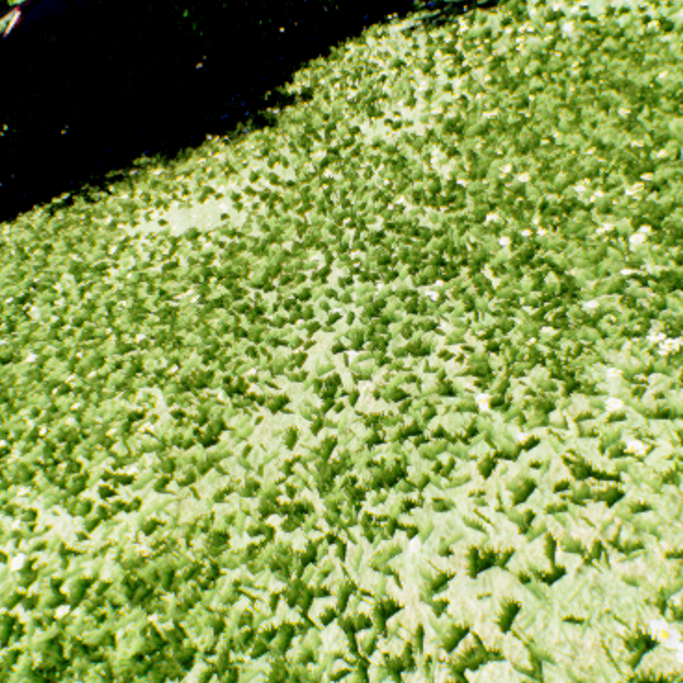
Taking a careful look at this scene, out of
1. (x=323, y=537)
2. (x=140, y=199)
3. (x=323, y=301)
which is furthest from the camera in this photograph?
(x=140, y=199)

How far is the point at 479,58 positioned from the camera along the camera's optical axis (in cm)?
552

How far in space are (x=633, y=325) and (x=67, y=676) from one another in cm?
276

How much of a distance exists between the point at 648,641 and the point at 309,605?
1138 mm

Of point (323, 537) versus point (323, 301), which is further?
point (323, 301)

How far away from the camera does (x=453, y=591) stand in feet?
6.87

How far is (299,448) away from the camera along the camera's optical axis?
3.06m

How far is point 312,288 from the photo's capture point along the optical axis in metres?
4.10

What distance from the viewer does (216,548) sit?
9.00 feet

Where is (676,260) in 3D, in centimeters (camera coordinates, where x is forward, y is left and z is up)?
(287, -166, 40)

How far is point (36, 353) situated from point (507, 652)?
4443mm

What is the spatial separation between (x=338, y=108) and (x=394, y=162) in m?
1.63

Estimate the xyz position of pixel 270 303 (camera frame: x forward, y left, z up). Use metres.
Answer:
(4.22, 0.50, 0.28)

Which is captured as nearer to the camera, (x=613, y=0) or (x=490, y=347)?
(x=490, y=347)

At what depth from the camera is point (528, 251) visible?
130 inches

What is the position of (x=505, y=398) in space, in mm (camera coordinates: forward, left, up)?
(2663, -740, -248)

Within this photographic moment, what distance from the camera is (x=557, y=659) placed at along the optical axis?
1858 mm

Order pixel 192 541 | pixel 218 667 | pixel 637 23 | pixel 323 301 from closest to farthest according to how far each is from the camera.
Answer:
1. pixel 218 667
2. pixel 192 541
3. pixel 323 301
4. pixel 637 23

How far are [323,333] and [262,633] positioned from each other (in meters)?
1.91

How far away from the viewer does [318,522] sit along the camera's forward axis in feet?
8.60

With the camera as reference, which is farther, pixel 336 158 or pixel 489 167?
pixel 336 158

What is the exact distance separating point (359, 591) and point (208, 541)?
92cm

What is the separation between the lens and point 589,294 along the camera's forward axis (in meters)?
2.96
